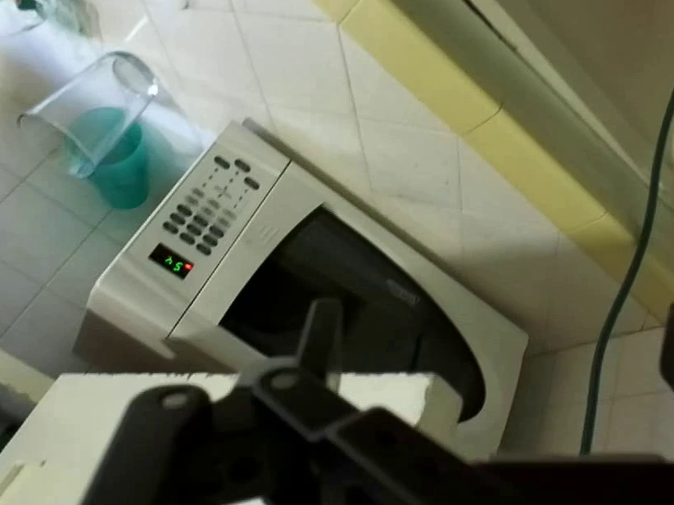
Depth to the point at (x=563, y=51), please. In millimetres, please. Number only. 630
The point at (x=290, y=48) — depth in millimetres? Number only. 588
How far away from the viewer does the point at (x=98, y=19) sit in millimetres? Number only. 674
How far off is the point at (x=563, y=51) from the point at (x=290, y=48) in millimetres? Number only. 292
